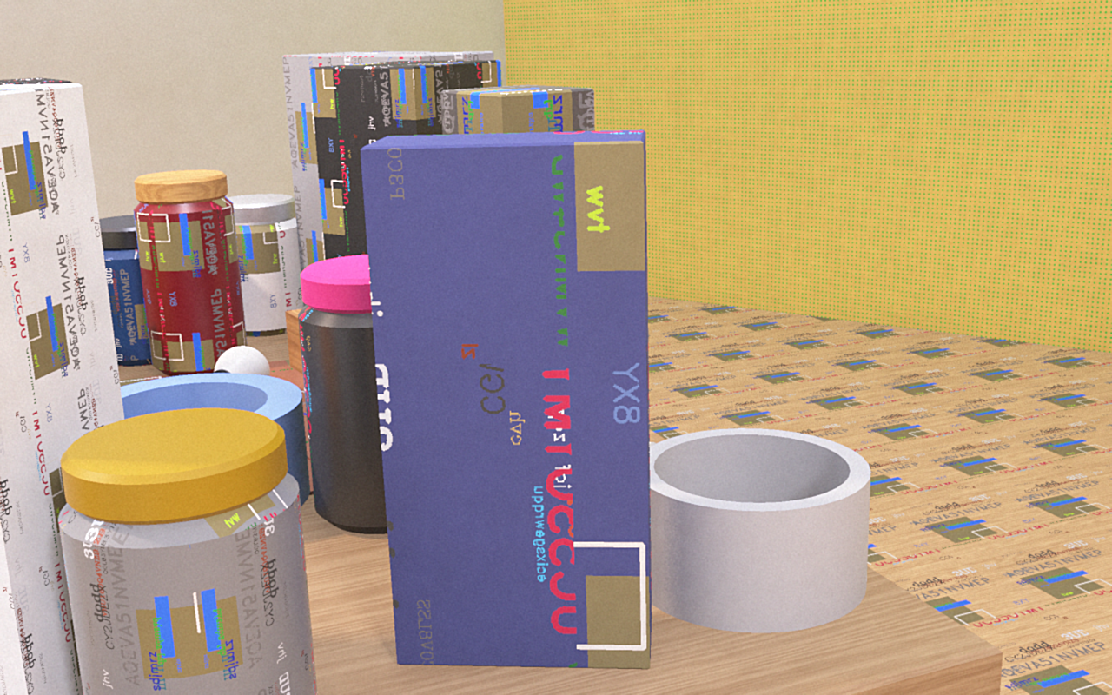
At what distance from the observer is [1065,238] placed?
11.486 ft

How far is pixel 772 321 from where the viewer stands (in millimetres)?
3975

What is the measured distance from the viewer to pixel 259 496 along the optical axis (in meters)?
0.364

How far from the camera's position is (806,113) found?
12.709 feet

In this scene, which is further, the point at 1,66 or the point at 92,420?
the point at 1,66

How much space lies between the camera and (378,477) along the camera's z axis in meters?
0.540

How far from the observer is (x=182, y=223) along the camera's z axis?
30.35 inches

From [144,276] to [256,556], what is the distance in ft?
1.555

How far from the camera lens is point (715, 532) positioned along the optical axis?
44.9cm

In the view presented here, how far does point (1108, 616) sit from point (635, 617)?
183.8cm

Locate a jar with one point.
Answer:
(188,269)

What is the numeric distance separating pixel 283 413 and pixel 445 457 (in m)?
0.171

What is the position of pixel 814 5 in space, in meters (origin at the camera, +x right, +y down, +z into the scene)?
(0.787, -1.041, 3.779)

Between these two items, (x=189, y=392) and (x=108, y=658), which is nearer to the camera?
(x=108, y=658)

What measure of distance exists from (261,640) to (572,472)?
11.3cm

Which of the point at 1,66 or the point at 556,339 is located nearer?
the point at 556,339

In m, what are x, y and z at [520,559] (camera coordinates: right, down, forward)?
(-0.012, 0.072, 0.425)

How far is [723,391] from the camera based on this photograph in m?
3.260
